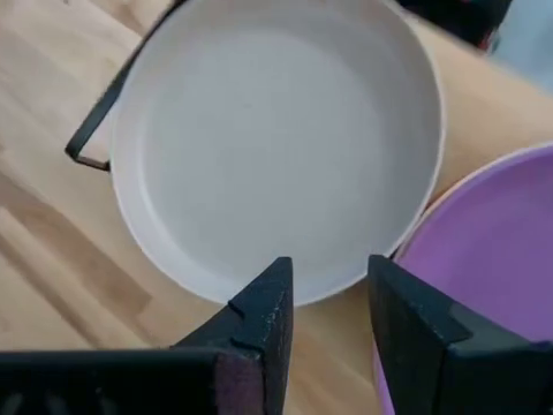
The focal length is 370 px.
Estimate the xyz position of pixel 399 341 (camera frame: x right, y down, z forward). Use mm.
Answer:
(26, 29, 79)

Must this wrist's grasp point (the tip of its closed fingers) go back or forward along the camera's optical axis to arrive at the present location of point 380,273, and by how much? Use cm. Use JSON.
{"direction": "back", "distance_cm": 1.8}

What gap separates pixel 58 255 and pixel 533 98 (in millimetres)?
482

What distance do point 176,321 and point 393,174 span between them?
0.302m

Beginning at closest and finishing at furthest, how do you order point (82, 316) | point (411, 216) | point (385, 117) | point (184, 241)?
point (411, 216), point (385, 117), point (184, 241), point (82, 316)

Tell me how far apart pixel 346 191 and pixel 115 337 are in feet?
1.107

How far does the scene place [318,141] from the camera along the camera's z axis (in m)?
0.209

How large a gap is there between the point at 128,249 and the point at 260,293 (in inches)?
15.00

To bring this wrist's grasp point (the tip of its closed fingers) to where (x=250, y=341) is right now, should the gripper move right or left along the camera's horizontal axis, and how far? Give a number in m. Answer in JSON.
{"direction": "left", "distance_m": 0.021}

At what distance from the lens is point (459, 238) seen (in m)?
0.183

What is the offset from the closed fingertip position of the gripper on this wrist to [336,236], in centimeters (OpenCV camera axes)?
(1.5, -0.3, 8.5)

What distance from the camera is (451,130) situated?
216 millimetres

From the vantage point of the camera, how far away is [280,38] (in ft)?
0.730

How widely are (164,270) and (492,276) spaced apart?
174mm

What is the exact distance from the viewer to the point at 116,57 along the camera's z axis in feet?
1.507

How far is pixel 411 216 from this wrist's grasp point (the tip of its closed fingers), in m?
0.078

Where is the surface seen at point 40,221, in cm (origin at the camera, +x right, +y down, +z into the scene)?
(-27.9, 1.7, 45.5)

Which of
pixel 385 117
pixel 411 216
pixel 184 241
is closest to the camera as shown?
pixel 411 216

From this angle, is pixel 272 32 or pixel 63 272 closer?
pixel 272 32

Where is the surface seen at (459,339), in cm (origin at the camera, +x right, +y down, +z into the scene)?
(3.0, 2.2, 5.9)

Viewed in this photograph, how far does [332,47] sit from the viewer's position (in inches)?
8.33

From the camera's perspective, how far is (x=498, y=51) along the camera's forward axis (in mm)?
1145

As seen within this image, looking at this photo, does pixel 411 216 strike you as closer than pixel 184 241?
Yes

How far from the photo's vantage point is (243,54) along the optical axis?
8.99 inches

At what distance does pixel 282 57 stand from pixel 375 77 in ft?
0.189

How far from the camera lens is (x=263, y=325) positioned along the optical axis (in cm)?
6.5

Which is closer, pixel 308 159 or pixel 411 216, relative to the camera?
pixel 411 216
